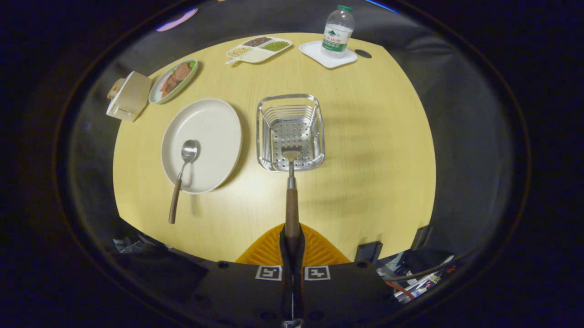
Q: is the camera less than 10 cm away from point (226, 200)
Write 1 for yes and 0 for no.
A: 0
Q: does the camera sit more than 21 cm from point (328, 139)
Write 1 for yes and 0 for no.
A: 1
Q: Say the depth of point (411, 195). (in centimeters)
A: 25.5
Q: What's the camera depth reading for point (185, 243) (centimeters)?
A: 24.9
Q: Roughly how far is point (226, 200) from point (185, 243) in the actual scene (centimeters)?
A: 19.9
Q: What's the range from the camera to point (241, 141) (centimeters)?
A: 24.2
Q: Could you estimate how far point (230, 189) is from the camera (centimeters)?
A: 26.3
